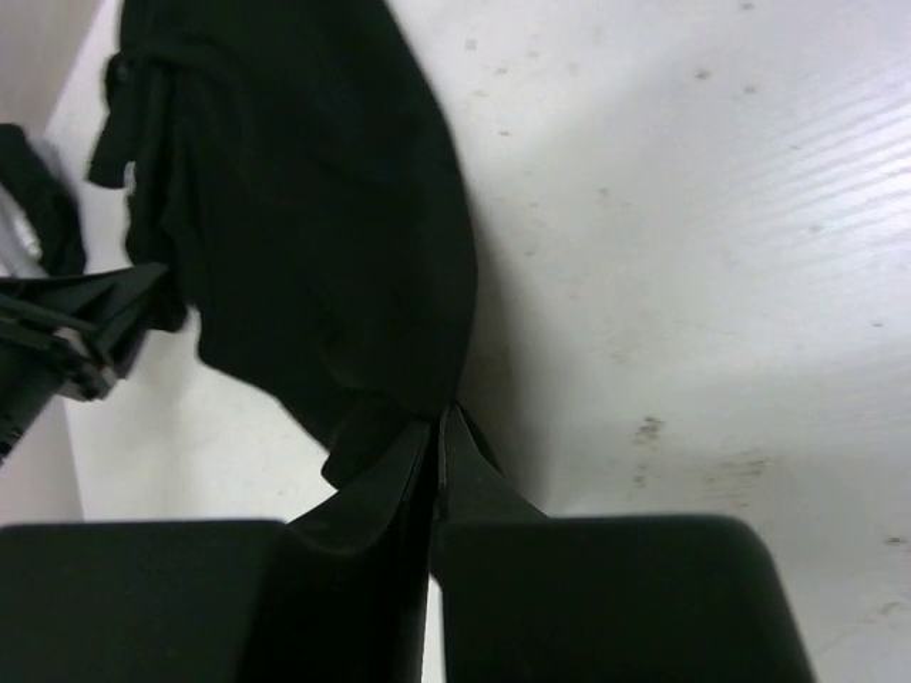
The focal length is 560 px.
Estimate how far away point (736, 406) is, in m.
0.164
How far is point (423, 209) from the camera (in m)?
0.232
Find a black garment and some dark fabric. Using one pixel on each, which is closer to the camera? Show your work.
Black garment: pixel (299, 198), depth ≈ 27.6 cm
Dark fabric: pixel (49, 207), depth ≈ 54.7 cm
Comparison: 27.6 < 54.7
Answer: black garment
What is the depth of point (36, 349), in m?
0.327
